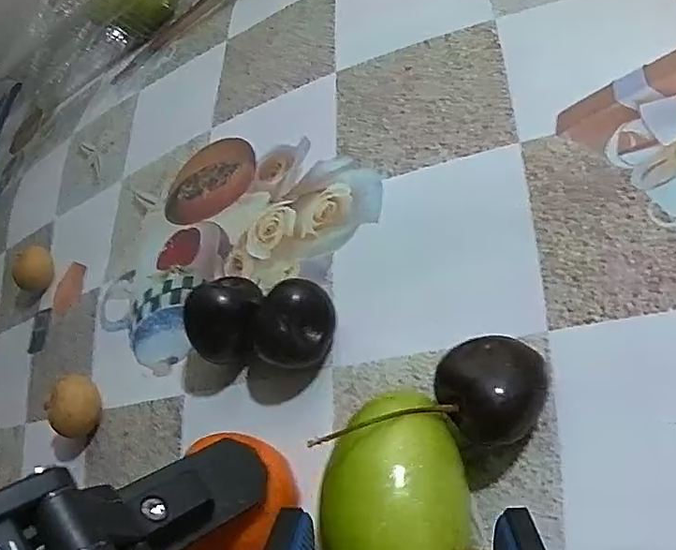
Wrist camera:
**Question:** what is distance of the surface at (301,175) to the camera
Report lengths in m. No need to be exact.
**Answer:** 0.22 meters

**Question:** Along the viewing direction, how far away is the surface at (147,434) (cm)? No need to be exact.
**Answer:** 21 centimeters

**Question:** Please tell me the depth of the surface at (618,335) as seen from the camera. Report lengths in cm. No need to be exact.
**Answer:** 13 centimeters

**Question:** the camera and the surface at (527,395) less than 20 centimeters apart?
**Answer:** yes

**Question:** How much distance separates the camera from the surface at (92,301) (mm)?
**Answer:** 267 millimeters

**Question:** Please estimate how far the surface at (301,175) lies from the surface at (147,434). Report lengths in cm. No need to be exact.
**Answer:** 12 centimeters

